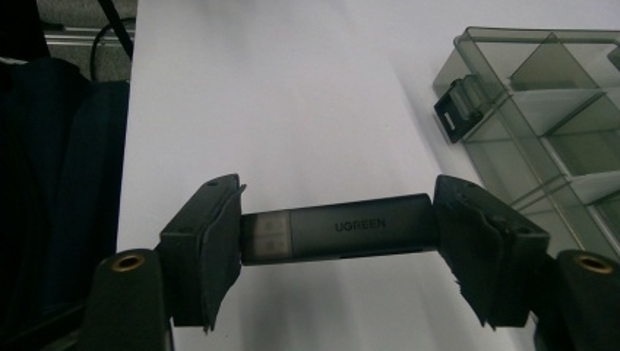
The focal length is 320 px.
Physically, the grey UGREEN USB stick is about 5 cm in length.
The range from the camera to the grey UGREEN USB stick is 9 cm.
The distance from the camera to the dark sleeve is 20 cm.
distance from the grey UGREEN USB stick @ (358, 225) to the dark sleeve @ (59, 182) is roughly 21 cm
